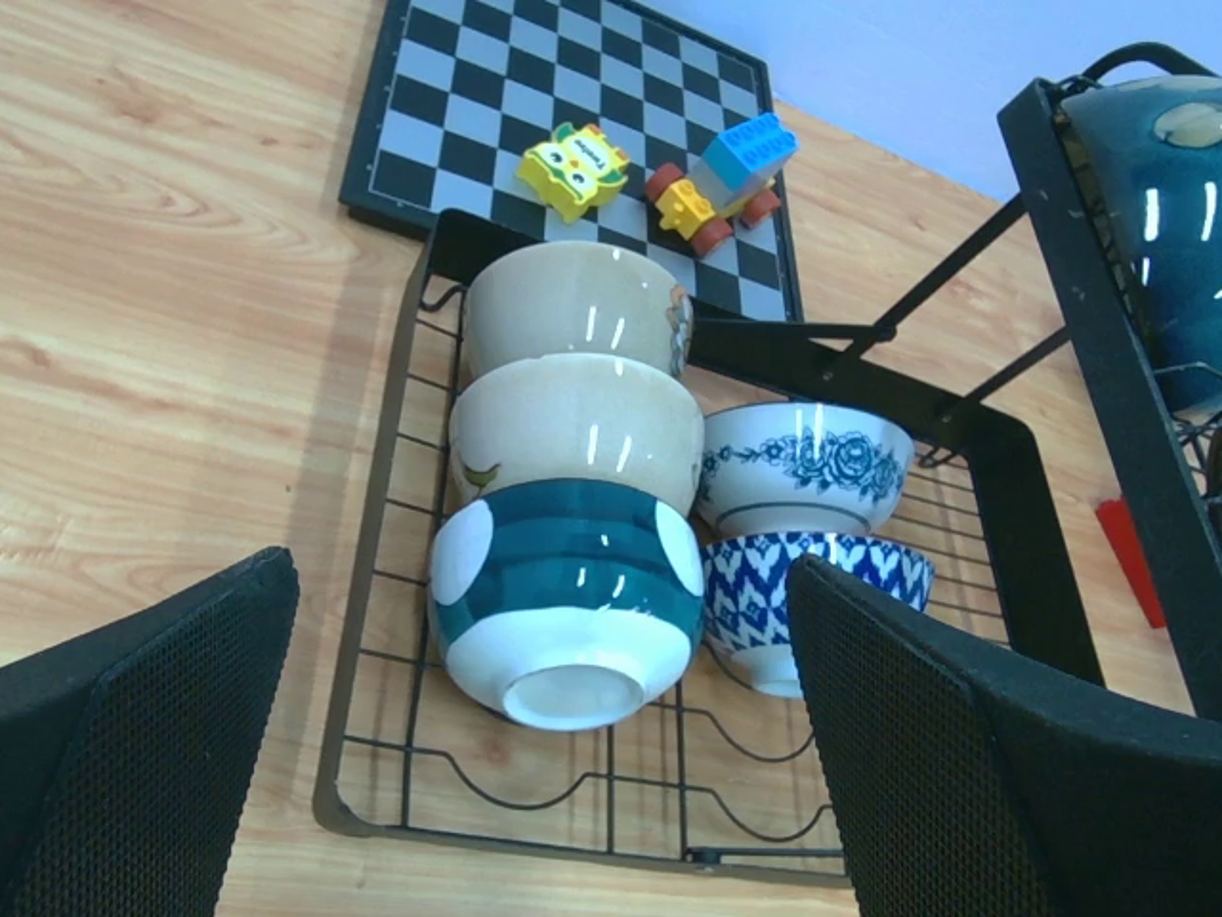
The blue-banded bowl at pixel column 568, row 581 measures 10.4 cm across.
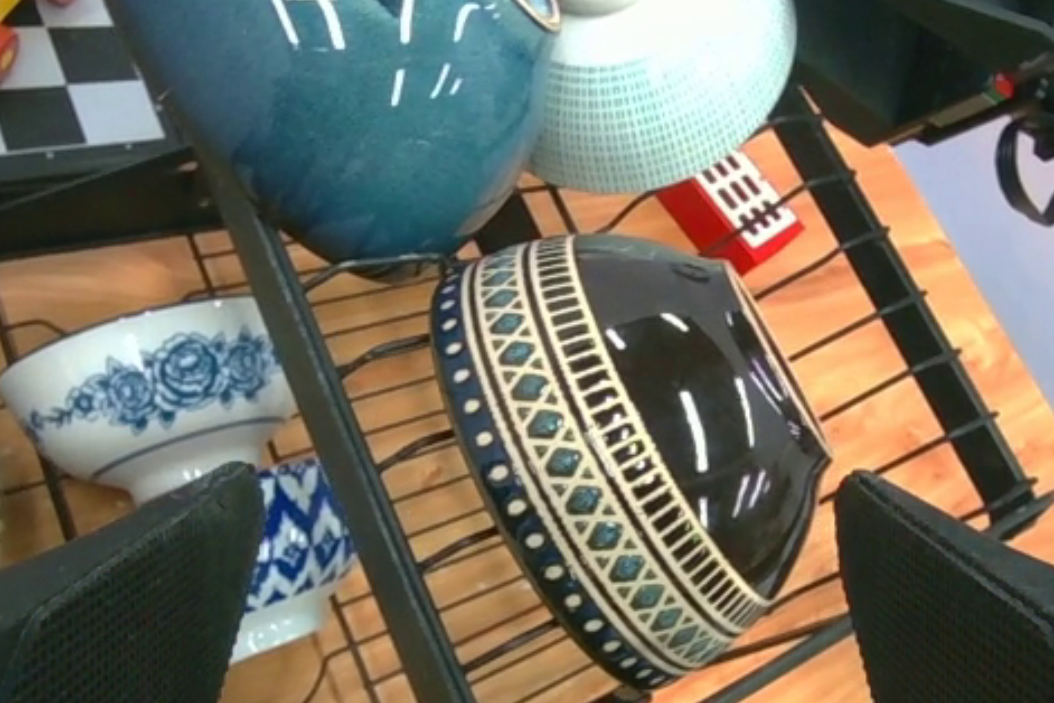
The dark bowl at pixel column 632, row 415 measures 6.9 cm across.
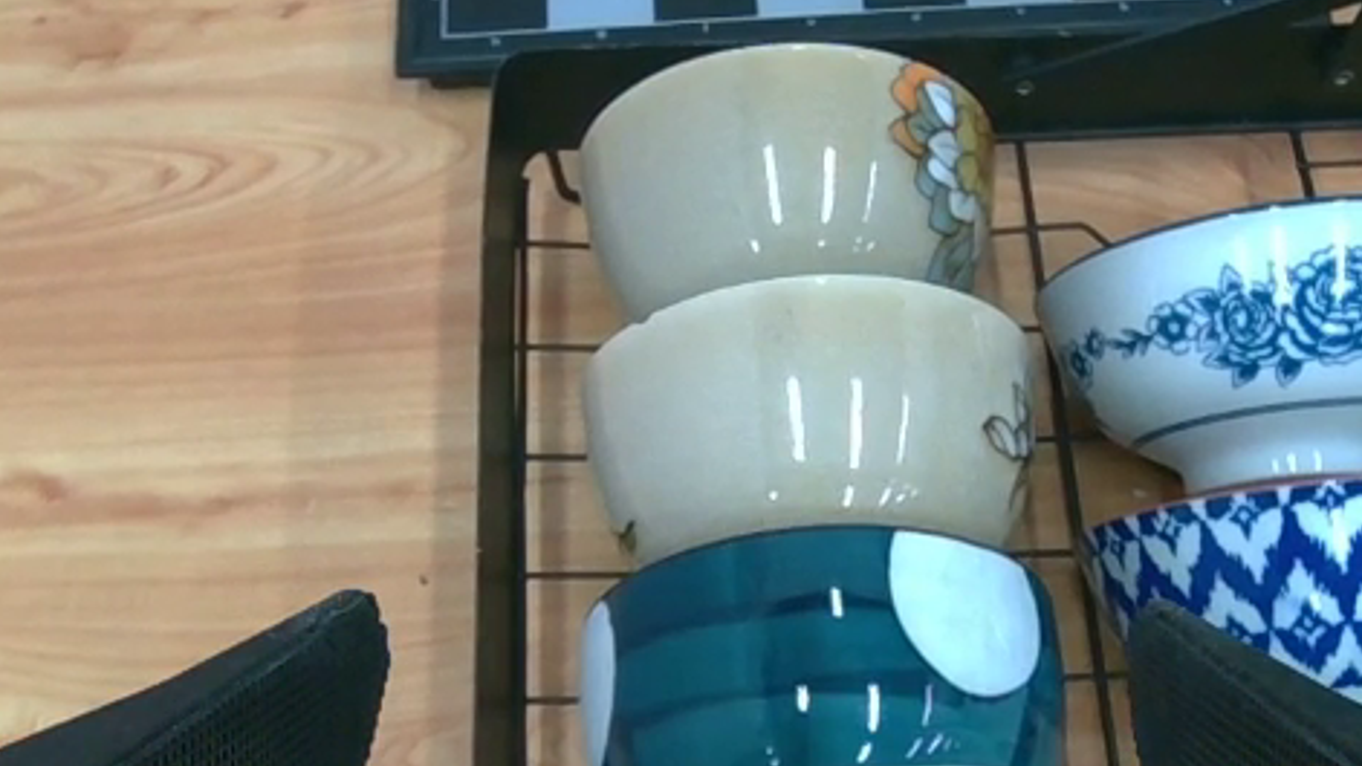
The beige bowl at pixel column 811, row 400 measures 5.3 cm across.
